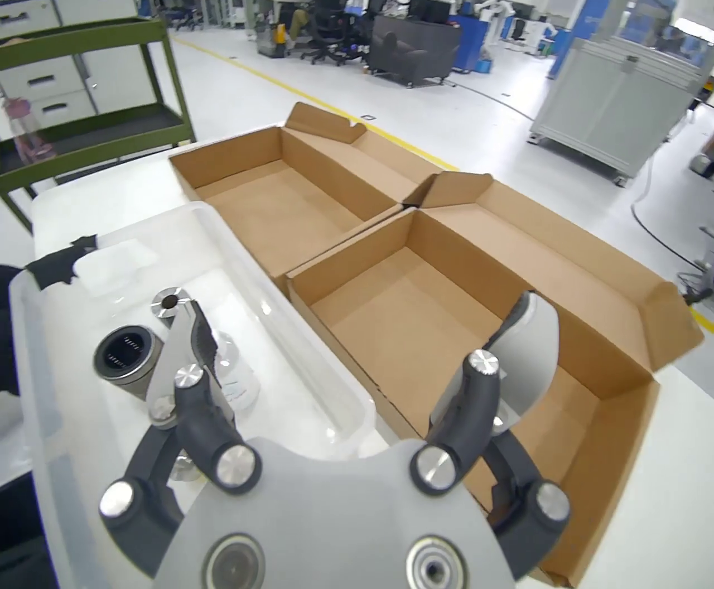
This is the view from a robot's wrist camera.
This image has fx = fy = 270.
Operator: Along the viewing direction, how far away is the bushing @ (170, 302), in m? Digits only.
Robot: 0.278
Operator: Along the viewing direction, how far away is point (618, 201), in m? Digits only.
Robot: 1.726
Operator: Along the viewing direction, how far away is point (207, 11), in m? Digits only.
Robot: 4.070
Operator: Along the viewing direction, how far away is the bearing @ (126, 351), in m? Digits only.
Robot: 0.239
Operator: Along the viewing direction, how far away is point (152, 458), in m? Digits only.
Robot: 0.073
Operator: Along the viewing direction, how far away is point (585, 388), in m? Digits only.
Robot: 0.294
